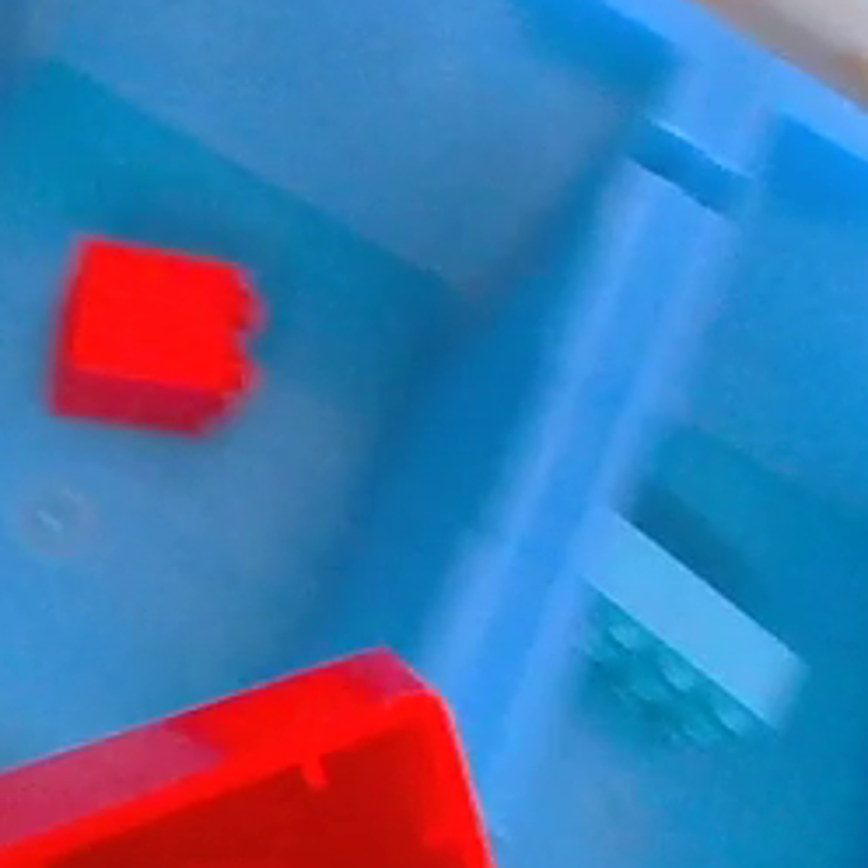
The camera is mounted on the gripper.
1. Suppose the image is cut down the middle and the two halves trade places. Would the small red brick @ x=152, y=334 then sit in the left-hand half?
No.
2. Suppose a straight sweep across the picture passes the light-blue studded brick @ x=694, y=642 and then the small red brick @ x=152, y=334. Does it end on the left or right side?
Left.
3. If y coordinates were measured upward from the bottom edge of the photo, which of the small red brick @ x=152, y=334 or the light-blue studded brick @ x=694, y=642 would have the smaller y?
The light-blue studded brick.
